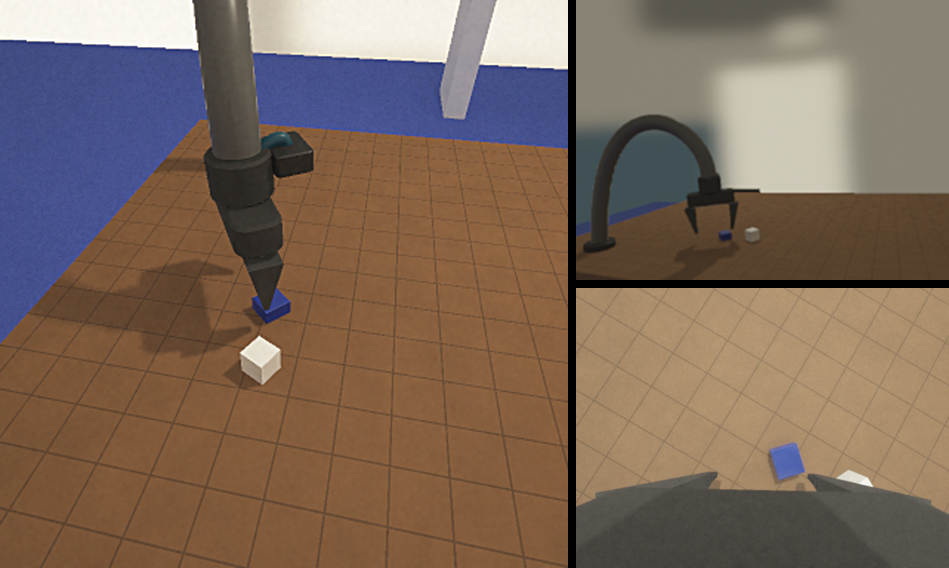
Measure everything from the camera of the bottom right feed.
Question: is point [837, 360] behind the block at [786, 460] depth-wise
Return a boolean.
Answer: true

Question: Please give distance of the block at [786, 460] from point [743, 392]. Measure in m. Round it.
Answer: It's about 0.10 meters.

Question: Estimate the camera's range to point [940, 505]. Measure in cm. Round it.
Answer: It's roughly 18 centimeters from the lens.

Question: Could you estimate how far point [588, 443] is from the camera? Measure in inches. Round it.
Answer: Estimated at 7 inches.

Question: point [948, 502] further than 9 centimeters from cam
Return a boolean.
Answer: true

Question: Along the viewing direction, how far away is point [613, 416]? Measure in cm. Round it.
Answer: I'd say 17 centimeters.

